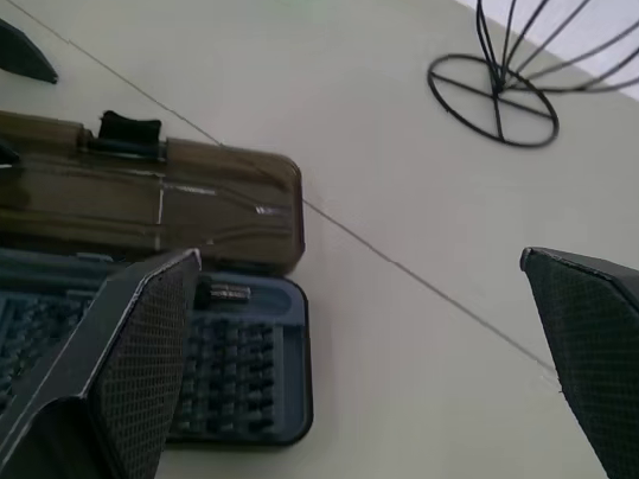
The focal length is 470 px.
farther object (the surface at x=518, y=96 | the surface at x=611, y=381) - the surface at x=518, y=96
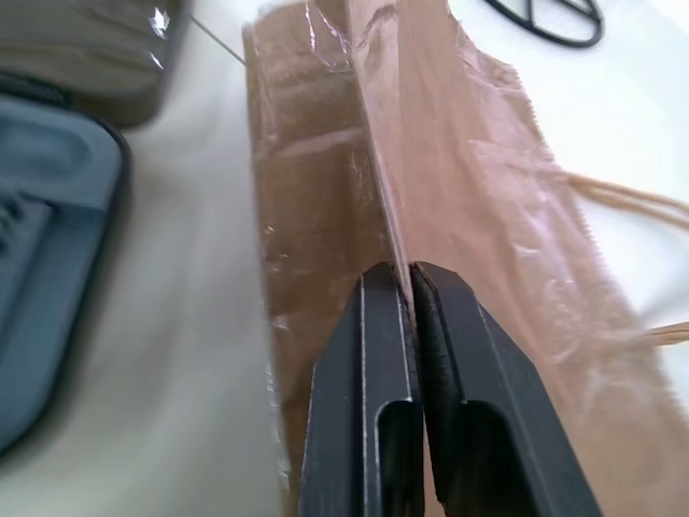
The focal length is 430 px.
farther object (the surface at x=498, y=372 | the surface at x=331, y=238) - the surface at x=331, y=238
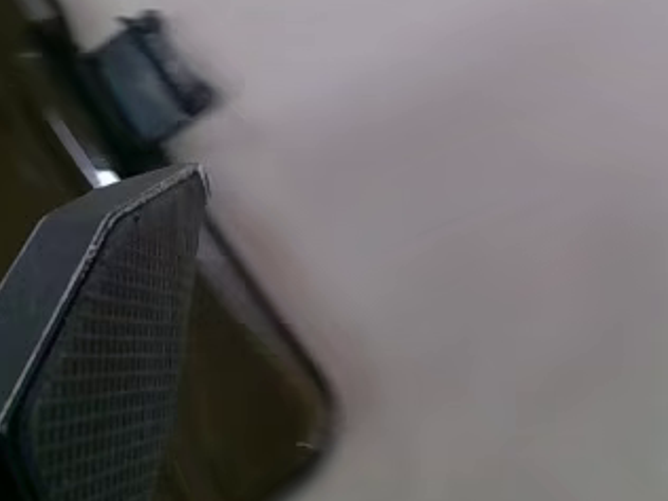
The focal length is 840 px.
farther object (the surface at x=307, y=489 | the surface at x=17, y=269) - the surface at x=307, y=489
